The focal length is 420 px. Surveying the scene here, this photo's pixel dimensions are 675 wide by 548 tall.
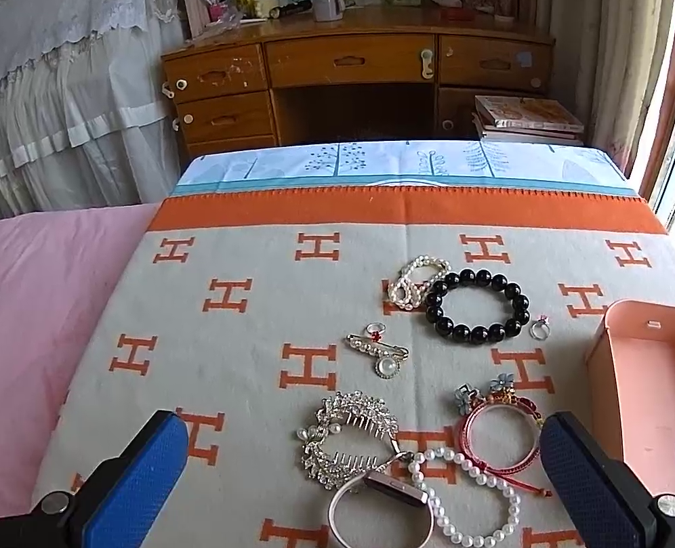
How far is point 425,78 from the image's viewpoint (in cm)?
109.8

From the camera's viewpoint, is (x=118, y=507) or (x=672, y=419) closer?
(x=118, y=507)

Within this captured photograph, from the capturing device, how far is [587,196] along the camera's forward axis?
1.533ft

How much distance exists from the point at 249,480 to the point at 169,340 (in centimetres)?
16.4

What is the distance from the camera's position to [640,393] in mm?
266

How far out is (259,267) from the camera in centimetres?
42.8

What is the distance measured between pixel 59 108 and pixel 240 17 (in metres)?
0.737

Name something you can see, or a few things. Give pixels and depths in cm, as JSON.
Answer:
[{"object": "blanket", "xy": [241, 380], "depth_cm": 33.2}]

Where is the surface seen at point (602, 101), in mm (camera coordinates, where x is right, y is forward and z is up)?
(569, 719, 387)

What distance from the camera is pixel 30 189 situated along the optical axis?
1.327 m

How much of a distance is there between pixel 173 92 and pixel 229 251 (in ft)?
3.379

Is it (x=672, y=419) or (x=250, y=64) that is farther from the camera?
(x=250, y=64)

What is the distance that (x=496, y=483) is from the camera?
24.1 centimetres

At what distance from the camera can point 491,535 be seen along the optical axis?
8.60 inches

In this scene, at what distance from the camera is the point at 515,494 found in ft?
0.768

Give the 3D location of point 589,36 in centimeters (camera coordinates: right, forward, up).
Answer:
(62.3, 78.9, 61.8)

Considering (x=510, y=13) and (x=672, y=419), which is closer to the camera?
(x=672, y=419)

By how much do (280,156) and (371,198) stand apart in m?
0.188
